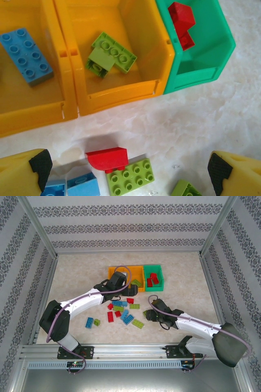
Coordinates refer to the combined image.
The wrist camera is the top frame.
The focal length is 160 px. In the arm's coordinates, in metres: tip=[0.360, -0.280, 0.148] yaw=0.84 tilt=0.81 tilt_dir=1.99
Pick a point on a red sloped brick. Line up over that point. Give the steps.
Red sloped brick: pixel (108, 158)
Spot straight below the gripper: (89, 149)
Offset right in the picture: about 0.017 m
Offset up in the picture: about -0.009 m
Picture right, in the arm's axes = (cos(yaw), sin(yaw)) = (cos(0.84), sin(0.84)) = (0.667, 0.745)
Picture up, in the arm's axes = (-sin(yaw), cos(yaw)) = (-0.745, 0.667)
Move = offset right * picture right + offset up * picture up = 0.017 * (0.667, 0.745) + (-0.009) * (-0.745, 0.667) = (0.018, 0.007) m
Target = tip + move = (0.360, -0.280) + (0.018, 0.007) = (0.378, -0.273) m
Length of the move = sqrt(0.018^2 + 0.007^2) = 0.019 m
Lined up already (within 0.02 m)? 0.019 < 0.02, so yes
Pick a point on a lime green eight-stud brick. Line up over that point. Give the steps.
Lime green eight-stud brick: pixel (130, 177)
Spot straight below the gripper: (89, 149)
Offset right in the picture: about 0.055 m
Offset up in the picture: about -0.036 m
Picture right, in the arm's axes = (cos(yaw), sin(yaw)) = (cos(0.84), sin(0.84)) = (0.667, 0.745)
Picture up, in the arm's axes = (-sin(yaw), cos(yaw)) = (-0.745, 0.667)
Move = offset right * picture right + offset up * picture up = 0.055 * (0.667, 0.745) + (-0.036) * (-0.745, 0.667) = (0.064, 0.017) m
Target = tip + move = (0.360, -0.280) + (0.064, 0.017) = (0.424, -0.263) m
Length of the move = sqrt(0.064^2 + 0.017^2) = 0.066 m
Lined up already (within 0.02 m)? 0.066 >= 0.02, so no
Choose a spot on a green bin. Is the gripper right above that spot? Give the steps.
Green bin: pixel (196, 75)
Spot straight below the gripper: (89, 149)
Offset right in the picture: about 0.147 m
Offset up in the picture: about 0.112 m
Picture right, in the arm's axes = (cos(yaw), sin(yaw)) = (cos(0.84), sin(0.84)) = (0.667, 0.745)
Picture up, in the arm's axes = (-sin(yaw), cos(yaw)) = (-0.745, 0.667)
Move = offset right * picture right + offset up * picture up = 0.147 * (0.667, 0.745) + 0.112 * (-0.745, 0.667) = (0.015, 0.184) m
Target = tip + move = (0.360, -0.280) + (0.015, 0.184) = (0.375, -0.096) m
Length of the move = sqrt(0.015^2 + 0.184^2) = 0.185 m
Lined up (within 0.02 m)? 0.185 >= 0.02, so no
